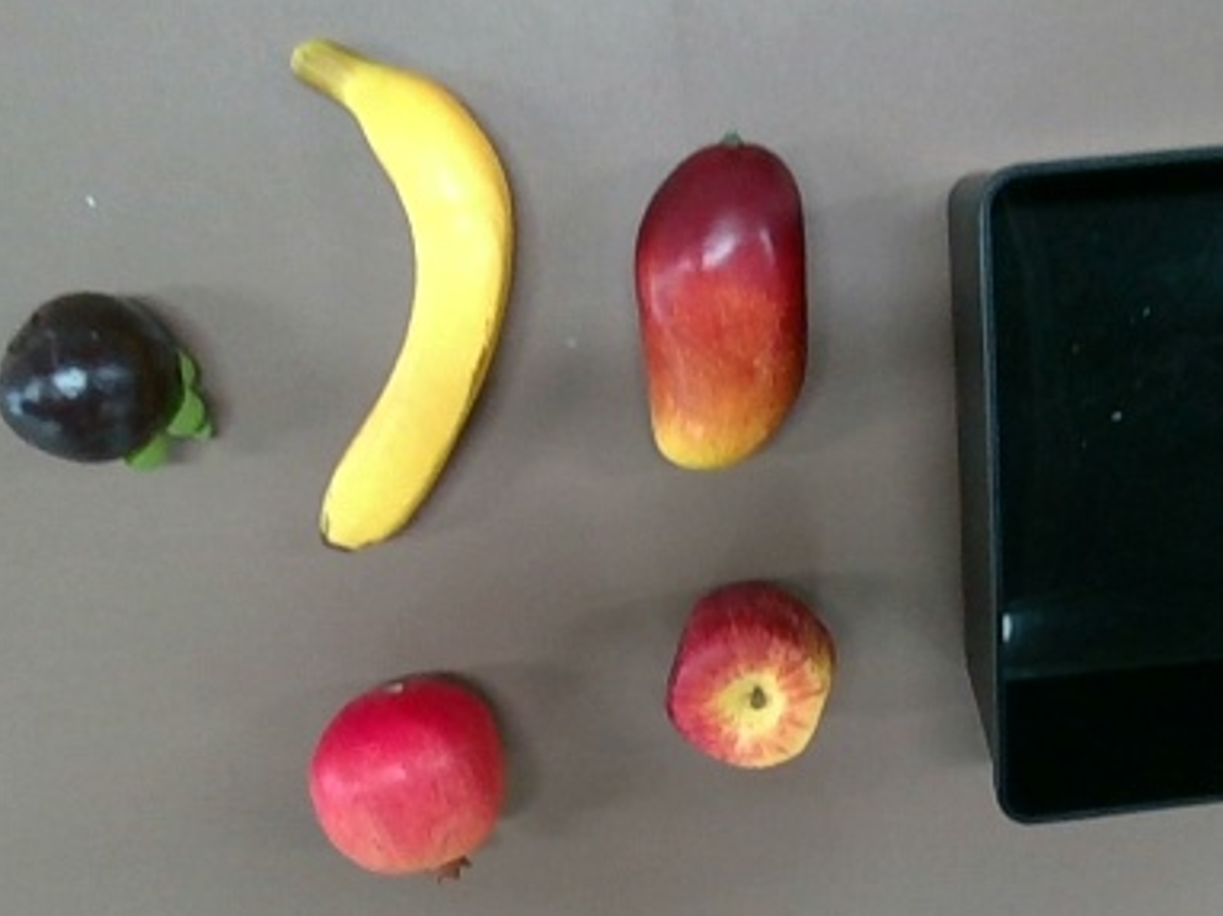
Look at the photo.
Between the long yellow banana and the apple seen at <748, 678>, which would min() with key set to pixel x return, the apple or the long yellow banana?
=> The long yellow banana.
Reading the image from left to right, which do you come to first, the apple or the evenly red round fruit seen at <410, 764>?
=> The evenly red round fruit.
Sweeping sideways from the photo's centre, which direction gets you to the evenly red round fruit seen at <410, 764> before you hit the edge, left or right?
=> Left.
